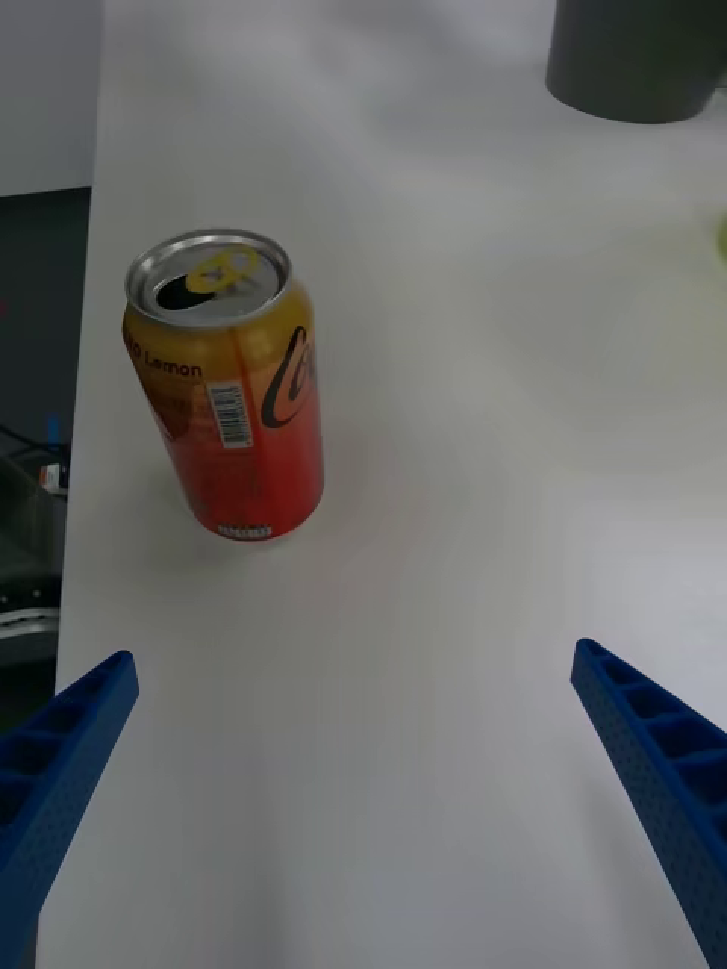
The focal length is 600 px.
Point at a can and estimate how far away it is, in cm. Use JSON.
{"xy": [226, 352], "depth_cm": 18.3}
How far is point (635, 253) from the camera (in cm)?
42.3
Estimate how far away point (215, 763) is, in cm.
21.4
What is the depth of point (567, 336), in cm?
36.9
